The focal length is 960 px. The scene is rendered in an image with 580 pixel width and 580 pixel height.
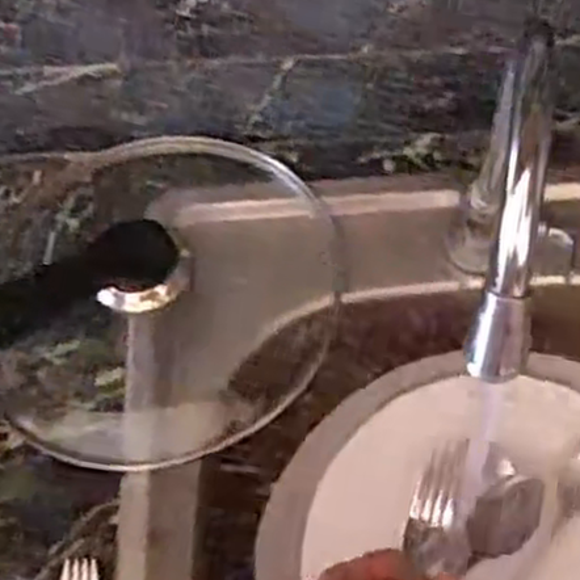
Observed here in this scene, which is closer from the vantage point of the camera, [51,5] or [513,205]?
[513,205]

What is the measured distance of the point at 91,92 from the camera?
0.670 metres

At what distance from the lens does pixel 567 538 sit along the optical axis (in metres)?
0.602

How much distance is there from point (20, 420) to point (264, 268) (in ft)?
0.606

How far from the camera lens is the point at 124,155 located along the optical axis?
69.5cm

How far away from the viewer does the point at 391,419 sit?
64.0 cm

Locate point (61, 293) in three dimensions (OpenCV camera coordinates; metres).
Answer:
(-0.154, 0.002, 0.683)

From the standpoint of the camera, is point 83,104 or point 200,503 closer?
point 200,503

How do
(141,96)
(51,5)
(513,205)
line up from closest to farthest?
(513,205) < (51,5) < (141,96)

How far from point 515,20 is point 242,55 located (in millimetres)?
178

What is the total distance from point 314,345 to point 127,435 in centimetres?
12.8

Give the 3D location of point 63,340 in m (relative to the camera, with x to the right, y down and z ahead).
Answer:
(-0.151, 0.034, 0.678)

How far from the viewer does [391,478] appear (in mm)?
634

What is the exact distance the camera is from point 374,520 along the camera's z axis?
0.628 metres

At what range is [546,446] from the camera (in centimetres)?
62.1

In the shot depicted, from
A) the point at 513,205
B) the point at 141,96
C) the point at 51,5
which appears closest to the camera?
the point at 513,205

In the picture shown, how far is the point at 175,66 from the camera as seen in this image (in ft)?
2.101

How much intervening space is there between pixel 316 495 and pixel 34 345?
21.3 centimetres

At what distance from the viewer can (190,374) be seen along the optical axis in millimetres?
648

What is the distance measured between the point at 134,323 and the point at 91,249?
0.091 m

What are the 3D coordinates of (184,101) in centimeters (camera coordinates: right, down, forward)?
(-7.0, -12.8, 66.6)

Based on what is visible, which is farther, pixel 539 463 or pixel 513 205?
pixel 539 463
